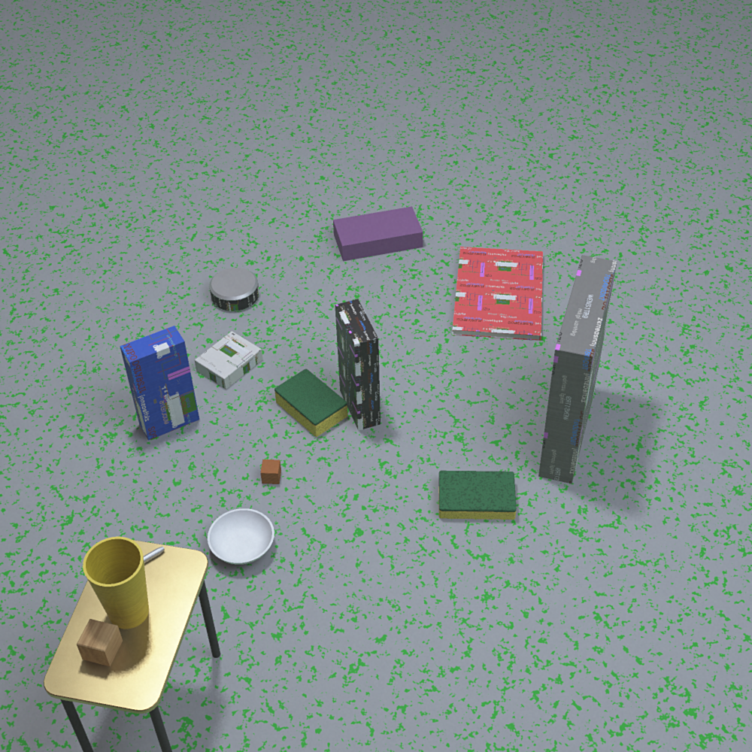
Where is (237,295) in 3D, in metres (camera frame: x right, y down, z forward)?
(-0.240, -0.140, 2.017)

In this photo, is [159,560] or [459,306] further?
[459,306]

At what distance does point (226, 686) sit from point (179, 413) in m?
0.47

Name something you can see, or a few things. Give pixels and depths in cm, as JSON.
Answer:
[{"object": "sponge", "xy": [477, 495], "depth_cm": 171.9}, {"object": "cup", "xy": [115, 568], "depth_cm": 135.4}]

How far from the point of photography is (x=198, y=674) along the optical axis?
61.11 inches

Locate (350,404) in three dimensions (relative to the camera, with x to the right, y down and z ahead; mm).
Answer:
(-41, 45, 1851)

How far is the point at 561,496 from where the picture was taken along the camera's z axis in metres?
1.75

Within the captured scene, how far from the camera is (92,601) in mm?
1387

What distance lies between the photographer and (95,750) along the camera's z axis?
1481 millimetres

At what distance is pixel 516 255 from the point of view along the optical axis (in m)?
2.11

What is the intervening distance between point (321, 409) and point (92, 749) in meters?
0.62

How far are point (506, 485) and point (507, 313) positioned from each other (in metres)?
0.39

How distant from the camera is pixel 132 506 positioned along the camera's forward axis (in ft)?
5.74

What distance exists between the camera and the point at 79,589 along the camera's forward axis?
64.86 inches

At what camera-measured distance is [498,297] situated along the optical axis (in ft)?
6.67

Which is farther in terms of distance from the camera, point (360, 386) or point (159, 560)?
point (360, 386)

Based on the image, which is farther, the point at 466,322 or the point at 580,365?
the point at 466,322

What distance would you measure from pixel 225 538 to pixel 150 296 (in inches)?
22.06
